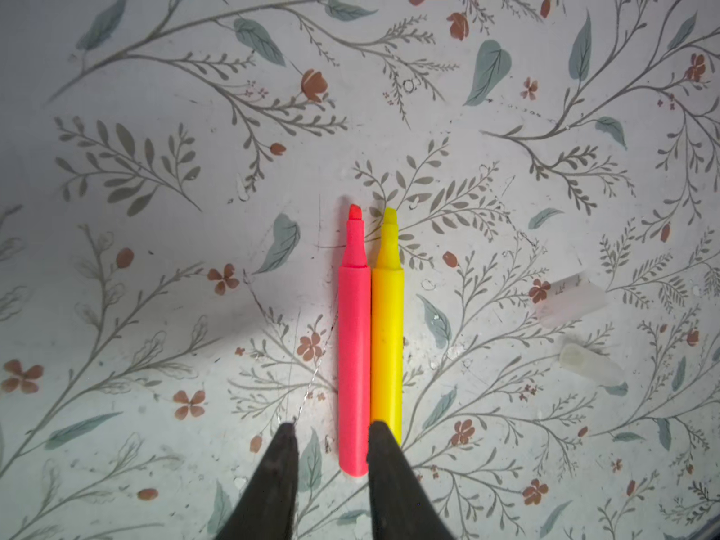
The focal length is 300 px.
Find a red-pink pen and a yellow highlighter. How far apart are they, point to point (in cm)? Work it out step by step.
Red-pink pen: pixel (353, 274), depth: about 13.5 cm
Yellow highlighter: pixel (386, 293), depth: about 14.0 cm
Difference across the image: about 1.8 cm
Depth difference = 14.0 - 13.5 = 0.5 cm
Distance = sqrt(difference across the image^2 + depth difference^2) = sqrt(1.8^2 + 0.5^2) = 1.9 cm
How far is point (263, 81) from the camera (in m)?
0.13
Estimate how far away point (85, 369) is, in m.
0.12
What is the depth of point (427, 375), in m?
0.16
